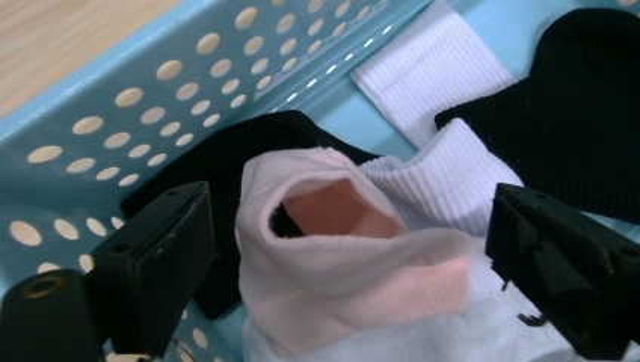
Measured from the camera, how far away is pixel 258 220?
0.258ft

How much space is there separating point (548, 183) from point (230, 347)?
16.7 cm

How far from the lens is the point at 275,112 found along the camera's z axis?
154 mm

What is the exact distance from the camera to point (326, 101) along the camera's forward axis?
0.573 feet

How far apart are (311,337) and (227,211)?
0.226ft

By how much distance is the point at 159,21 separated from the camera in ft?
0.304

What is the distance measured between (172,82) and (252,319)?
99 millimetres

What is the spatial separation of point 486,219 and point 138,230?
5.02 inches

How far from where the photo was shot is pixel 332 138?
0.159m

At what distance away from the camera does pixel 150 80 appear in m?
0.103

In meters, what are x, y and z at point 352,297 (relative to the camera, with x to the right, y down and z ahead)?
(0.012, 0.044, 0.122)

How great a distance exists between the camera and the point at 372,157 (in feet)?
0.537

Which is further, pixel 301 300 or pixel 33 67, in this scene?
pixel 33 67

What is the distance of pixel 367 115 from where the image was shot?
0.175 meters

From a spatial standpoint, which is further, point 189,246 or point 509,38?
point 509,38

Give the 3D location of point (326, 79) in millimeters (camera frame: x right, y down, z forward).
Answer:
(4, -55, 175)

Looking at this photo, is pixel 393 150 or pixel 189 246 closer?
pixel 189 246
